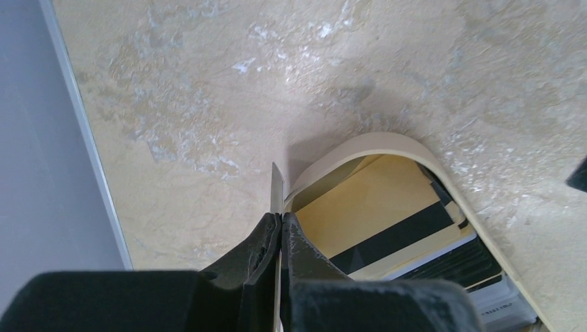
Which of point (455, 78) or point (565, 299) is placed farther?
point (565, 299)

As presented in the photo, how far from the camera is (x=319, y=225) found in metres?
0.18

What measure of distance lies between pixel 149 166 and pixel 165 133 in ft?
0.11

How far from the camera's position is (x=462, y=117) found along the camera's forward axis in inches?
6.66

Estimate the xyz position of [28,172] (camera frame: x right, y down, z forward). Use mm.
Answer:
(-213, 3, 232)

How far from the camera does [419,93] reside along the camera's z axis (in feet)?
0.56

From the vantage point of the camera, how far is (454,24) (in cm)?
15.3

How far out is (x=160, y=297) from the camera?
0.03 metres

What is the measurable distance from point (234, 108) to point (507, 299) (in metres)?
0.20

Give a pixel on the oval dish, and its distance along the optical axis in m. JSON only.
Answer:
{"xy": [360, 142], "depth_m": 0.161}

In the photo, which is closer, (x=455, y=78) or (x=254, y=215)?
(x=455, y=78)

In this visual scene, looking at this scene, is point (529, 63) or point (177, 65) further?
point (177, 65)

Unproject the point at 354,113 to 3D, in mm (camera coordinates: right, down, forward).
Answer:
(35, -34, 182)

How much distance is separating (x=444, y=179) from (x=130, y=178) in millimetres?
229

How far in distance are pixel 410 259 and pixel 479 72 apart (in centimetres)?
10.8

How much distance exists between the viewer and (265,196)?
0.22 meters

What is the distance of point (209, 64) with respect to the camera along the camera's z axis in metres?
0.19

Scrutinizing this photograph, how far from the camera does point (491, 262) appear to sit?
161mm

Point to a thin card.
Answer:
(277, 190)
